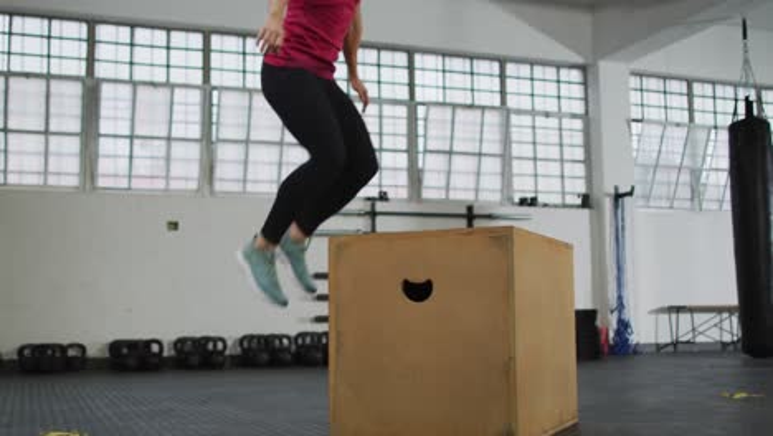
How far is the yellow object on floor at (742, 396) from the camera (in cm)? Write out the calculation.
Edges: (721, 395), (763, 395)
True size ≈ 26.7 cm
Size in pixels = 763 − 721 = 42 px
Focal length ≈ 820 px
Distance = focal length × true size ÷ size in pixels = 820 × 26.7 ÷ 42 = 521.3 cm
